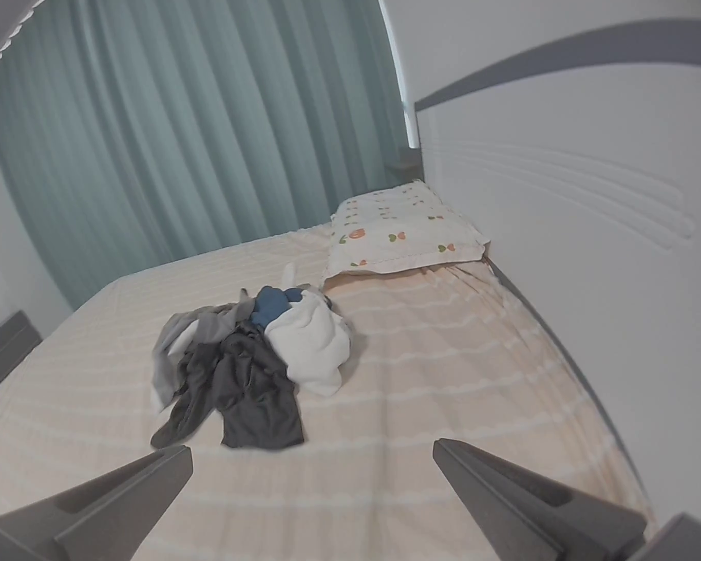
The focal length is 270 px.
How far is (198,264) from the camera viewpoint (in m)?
1.185

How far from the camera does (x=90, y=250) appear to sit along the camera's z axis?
63.23 inches

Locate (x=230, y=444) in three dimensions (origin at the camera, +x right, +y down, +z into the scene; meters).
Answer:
(-0.179, 0.250, 0.333)

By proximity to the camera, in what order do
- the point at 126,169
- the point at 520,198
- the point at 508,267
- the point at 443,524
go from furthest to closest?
the point at 126,169 → the point at 508,267 → the point at 520,198 → the point at 443,524

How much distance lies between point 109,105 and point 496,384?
231.6 centimetres

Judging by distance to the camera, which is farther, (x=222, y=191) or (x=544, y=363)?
(x=222, y=191)

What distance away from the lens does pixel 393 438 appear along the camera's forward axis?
1.070 feet

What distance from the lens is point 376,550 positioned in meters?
0.200

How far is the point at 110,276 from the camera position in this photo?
1738mm

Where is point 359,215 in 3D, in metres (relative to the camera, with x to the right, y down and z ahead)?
(0.035, -0.224, 0.925)

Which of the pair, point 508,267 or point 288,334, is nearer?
point 288,334

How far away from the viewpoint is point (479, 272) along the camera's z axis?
623 millimetres

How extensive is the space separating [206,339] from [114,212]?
188.6 cm

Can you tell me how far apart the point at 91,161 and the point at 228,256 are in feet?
4.777

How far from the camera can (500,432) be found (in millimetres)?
304

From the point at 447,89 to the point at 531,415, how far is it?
2.662 ft

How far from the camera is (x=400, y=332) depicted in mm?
517

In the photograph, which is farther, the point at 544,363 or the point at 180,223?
the point at 180,223

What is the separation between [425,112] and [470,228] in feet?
1.757

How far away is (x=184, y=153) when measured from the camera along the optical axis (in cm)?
137.5

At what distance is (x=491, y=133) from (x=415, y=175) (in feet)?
2.533

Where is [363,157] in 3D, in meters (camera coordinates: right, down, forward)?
(0.091, -0.711, 1.506)

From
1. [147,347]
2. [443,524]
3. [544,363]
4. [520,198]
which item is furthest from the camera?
[147,347]
